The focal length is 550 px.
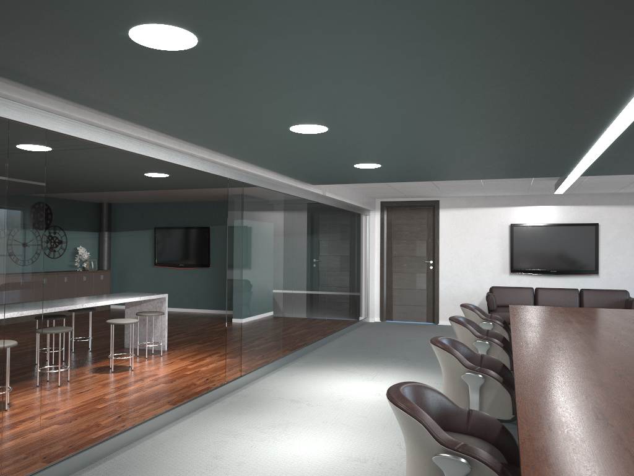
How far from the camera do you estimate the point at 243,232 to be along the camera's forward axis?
5.07 m

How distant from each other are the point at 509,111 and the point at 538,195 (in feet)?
21.2

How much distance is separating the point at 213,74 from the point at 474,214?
7546 mm

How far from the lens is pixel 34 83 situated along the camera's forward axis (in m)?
2.60

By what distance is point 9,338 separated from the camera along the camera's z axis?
2.70 meters

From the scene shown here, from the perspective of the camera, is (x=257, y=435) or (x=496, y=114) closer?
(x=496, y=114)

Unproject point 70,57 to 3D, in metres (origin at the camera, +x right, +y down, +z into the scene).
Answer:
(-1.01, -0.74, 2.25)

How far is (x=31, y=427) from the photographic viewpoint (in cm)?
282

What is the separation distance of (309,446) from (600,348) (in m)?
1.85

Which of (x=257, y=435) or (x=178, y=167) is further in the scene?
(x=178, y=167)

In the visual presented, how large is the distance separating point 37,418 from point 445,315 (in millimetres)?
7524

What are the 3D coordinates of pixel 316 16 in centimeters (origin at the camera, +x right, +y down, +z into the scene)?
(0, -74, 184)

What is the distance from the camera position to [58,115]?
2955mm

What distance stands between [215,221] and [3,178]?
8.28 m

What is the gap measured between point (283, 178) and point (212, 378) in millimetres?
2136

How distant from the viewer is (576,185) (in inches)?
302

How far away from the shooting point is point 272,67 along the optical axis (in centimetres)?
236

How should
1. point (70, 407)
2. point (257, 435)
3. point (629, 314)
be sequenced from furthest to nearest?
point (629, 314) > point (70, 407) > point (257, 435)

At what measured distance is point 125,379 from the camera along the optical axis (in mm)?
5297

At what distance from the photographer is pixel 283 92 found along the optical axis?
2.71 m

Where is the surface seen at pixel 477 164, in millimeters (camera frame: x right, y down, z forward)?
(1430, -656, 4906)

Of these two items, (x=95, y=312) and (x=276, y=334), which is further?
(x=95, y=312)

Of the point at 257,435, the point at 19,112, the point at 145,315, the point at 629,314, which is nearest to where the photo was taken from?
the point at 19,112
